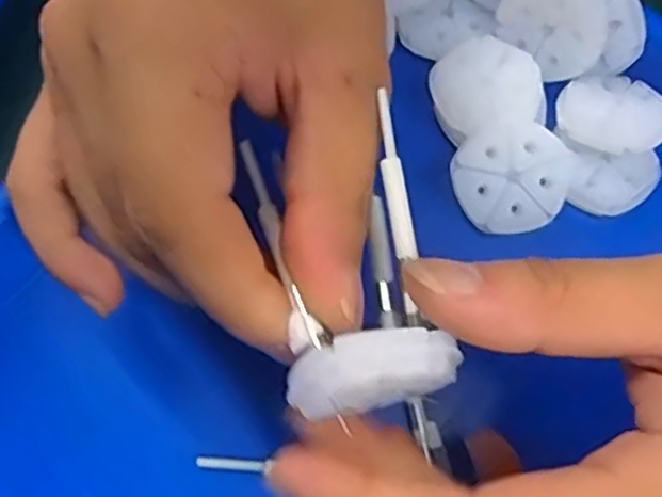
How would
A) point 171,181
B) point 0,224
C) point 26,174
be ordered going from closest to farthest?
1. point 171,181
2. point 26,174
3. point 0,224

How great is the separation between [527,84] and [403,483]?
0.510 ft

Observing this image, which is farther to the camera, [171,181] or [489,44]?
[489,44]

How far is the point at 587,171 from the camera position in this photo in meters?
0.249

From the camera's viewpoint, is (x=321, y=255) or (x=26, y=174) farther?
(x=26, y=174)

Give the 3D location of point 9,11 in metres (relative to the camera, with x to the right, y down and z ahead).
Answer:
(-0.119, -0.087, 0.270)

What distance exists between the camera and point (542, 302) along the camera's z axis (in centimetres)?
14.7

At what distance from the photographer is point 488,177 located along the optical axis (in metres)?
0.242

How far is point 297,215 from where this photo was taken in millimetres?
164

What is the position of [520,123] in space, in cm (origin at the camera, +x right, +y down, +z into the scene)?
(6.4, -4.2, 24.3)

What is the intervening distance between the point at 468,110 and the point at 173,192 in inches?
5.27

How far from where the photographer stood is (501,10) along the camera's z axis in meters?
0.258

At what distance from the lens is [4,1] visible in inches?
10.38

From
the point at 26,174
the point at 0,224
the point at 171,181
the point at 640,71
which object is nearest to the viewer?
the point at 171,181

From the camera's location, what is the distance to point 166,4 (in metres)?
0.151

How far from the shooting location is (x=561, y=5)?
24.7 cm

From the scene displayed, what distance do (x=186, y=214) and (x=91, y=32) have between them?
45 mm

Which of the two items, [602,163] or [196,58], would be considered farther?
[602,163]

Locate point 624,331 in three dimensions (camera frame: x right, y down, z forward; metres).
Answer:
(0.060, 0.017, 0.148)

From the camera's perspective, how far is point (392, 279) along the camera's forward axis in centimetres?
18.1

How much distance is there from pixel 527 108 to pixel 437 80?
0.106ft

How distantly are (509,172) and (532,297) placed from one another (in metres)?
0.102

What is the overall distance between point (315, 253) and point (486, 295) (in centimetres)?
3.9
